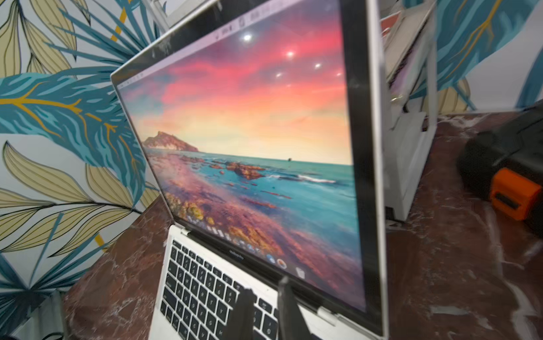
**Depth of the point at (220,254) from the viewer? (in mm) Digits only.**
265

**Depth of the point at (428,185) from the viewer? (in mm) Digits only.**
358

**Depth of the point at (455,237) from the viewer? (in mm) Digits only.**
293

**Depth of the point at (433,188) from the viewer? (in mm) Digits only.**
352

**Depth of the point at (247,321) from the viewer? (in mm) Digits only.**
74

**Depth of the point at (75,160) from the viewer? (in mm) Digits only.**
609

